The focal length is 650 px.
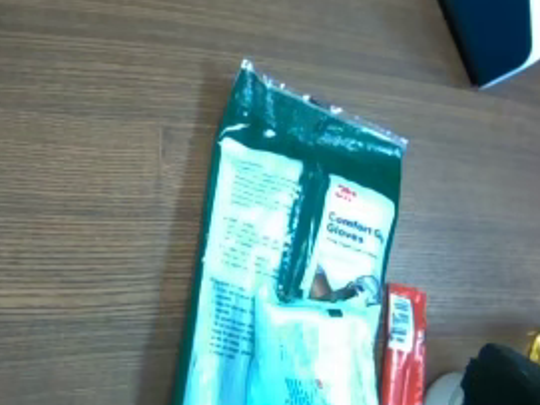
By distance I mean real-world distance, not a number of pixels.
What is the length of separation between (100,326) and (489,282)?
281 millimetres

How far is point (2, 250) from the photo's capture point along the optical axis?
0.956 feet

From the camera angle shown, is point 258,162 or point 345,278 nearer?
point 258,162

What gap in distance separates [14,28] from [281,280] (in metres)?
0.195

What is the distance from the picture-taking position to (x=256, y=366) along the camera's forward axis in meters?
0.340

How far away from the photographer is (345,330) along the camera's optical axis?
1.156 ft

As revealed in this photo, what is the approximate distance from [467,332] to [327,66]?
0.197m

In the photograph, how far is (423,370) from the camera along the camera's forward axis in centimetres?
44.0

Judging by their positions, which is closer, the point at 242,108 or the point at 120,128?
the point at 120,128

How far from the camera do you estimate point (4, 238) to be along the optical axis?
0.960 ft

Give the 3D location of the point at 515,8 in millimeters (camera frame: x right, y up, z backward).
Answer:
(151, 123, -440)

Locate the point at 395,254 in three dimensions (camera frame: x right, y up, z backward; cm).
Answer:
(7.5, -3.2, -43.6)

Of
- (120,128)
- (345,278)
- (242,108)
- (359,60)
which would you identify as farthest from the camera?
(359,60)

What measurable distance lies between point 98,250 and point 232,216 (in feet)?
0.245

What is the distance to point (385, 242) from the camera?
0.418m

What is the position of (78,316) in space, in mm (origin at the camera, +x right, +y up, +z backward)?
(-94, -56, -311)

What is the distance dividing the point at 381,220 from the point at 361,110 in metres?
0.071

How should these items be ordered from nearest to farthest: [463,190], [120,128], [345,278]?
[120,128]
[345,278]
[463,190]

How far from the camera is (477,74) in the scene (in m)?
0.485

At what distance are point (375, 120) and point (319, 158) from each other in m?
0.067

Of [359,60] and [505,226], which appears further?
[505,226]

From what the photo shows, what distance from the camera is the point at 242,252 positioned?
0.353 metres

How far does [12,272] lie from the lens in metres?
0.293
